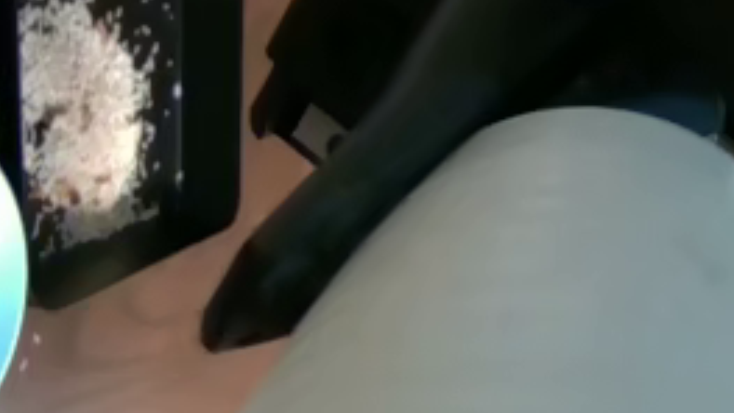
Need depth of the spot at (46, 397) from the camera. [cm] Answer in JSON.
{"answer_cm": 54.0}
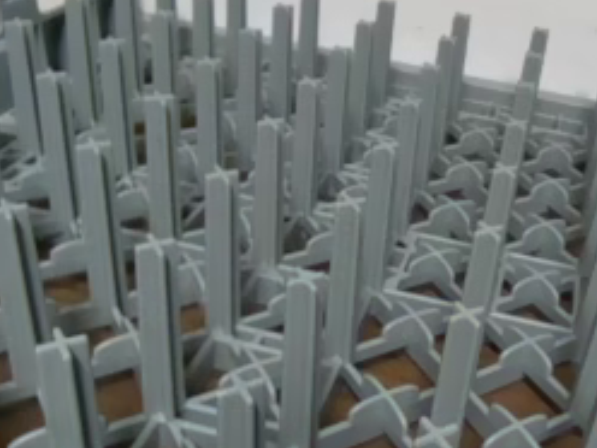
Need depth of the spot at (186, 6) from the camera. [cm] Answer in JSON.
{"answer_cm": 64.2}
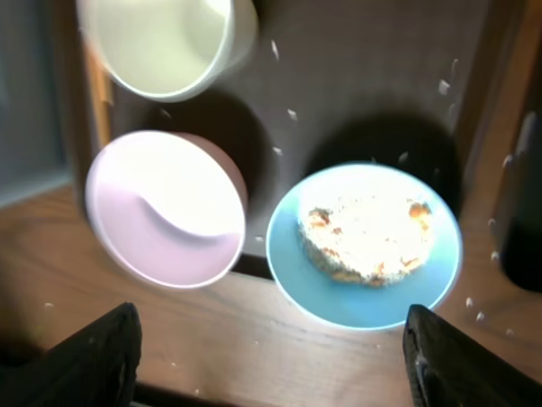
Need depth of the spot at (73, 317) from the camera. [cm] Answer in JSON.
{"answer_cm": 39.8}
